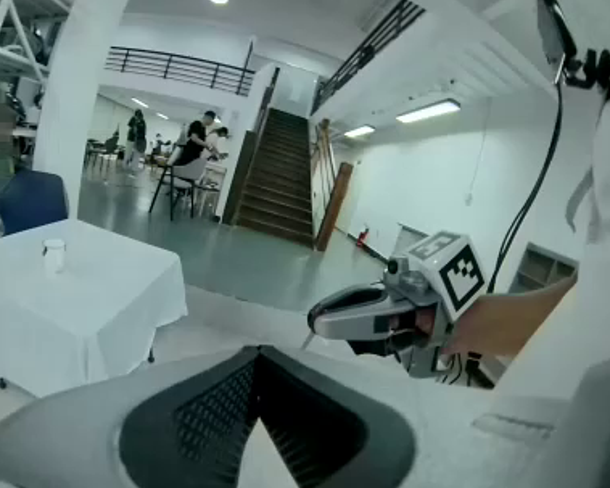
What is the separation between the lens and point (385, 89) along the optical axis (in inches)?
130.80

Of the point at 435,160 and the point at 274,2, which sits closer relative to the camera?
the point at 435,160

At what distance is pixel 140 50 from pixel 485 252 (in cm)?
858.9

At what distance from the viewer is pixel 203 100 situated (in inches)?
210.52

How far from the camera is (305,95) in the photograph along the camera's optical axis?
20.586ft

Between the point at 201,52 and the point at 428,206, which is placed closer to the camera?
the point at 428,206

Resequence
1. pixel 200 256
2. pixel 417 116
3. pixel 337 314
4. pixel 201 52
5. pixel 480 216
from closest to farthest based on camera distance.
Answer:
1. pixel 337 314
2. pixel 200 256
3. pixel 480 216
4. pixel 417 116
5. pixel 201 52

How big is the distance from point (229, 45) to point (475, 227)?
23.550 feet

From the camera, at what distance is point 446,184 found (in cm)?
313.4

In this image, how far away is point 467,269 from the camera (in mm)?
228

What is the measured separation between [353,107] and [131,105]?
5.841 m

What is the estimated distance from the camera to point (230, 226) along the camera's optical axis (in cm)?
314.8

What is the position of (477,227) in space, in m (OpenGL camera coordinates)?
(2.025, 0.164, -2.630)

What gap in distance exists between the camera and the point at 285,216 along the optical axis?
369.0 centimetres

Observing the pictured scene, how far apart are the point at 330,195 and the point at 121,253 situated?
294.4cm

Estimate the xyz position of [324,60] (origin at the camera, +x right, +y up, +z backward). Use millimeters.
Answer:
(721, 5229, -5963)

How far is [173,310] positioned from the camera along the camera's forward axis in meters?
0.941

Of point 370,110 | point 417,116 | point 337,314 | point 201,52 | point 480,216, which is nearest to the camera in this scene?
point 337,314

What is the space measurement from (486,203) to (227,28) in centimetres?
729.0

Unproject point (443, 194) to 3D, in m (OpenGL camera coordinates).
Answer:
(1.920, 0.659, -3.171)

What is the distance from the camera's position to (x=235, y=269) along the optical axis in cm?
207.0

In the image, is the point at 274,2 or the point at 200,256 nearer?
the point at 200,256

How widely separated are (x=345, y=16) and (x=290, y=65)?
2019 mm
